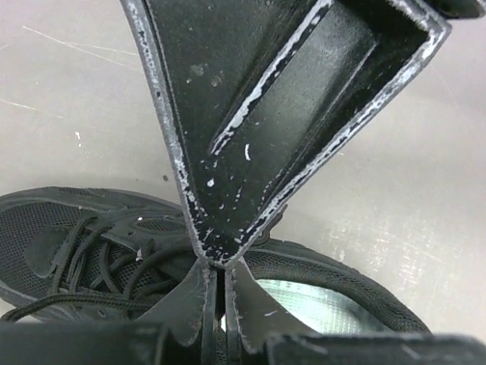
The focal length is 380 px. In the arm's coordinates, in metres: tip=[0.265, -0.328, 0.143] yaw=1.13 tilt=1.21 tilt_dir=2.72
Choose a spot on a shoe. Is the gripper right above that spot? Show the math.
Shoe: at (67, 253)
Going straight down, the gripper lands at: (221, 258)
Error right in the image ≈ -0.084 m
Error up in the image ≈ 0.012 m
Image right, in the arm's axes = (cos(yaw), sin(yaw)) = (cos(1.13), sin(1.13)) = (0.427, 0.904)
Image up, in the arm's axes = (-sin(yaw), cos(yaw)) = (-0.904, 0.427)
Move = error right × image right + error up × image up = -0.084 × (0.427, 0.904) + 0.012 × (-0.904, 0.427) = (-0.047, -0.071) m
Goal = tip + move = (0.265, -0.328) + (-0.047, -0.071) = (0.218, -0.399) m
Distance to move = √((-0.047)² + (-0.071)²) = 0.085 m
Lined up (within 0.02 m)? 0.085 ≥ 0.02, so no
